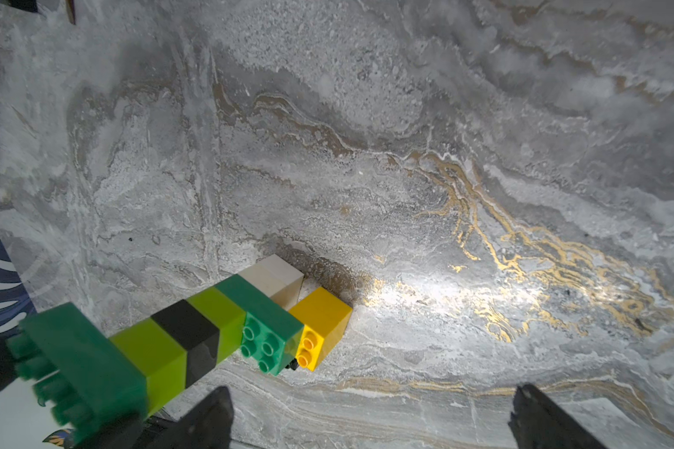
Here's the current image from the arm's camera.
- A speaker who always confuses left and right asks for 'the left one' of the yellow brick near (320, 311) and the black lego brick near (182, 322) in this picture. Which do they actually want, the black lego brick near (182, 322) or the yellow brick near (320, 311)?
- The yellow brick.
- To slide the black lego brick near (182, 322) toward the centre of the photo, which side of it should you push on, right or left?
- Left.
